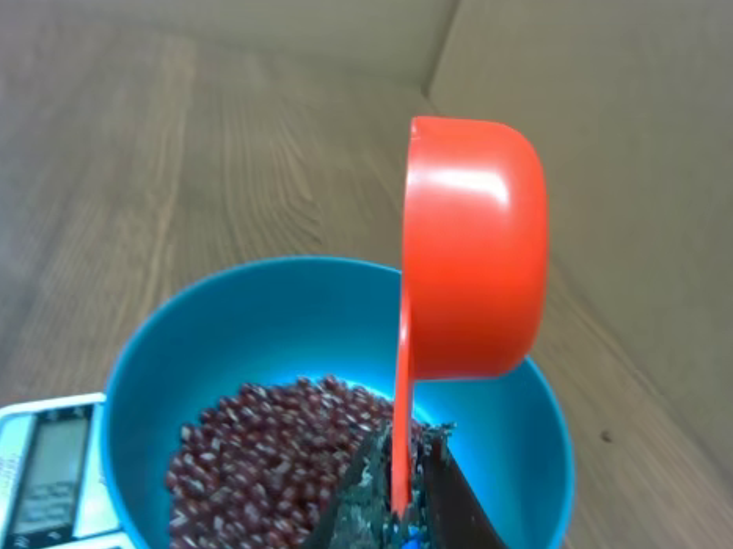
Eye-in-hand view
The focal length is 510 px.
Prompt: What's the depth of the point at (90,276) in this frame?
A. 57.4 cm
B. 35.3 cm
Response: B

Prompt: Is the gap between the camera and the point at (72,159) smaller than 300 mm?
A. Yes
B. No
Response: B

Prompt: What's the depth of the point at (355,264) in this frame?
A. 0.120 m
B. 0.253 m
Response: B

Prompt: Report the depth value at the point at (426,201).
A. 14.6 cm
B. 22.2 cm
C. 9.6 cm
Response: C

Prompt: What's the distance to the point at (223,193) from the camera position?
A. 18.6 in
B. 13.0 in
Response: A

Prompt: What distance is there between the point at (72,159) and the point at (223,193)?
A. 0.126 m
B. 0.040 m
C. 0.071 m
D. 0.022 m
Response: A

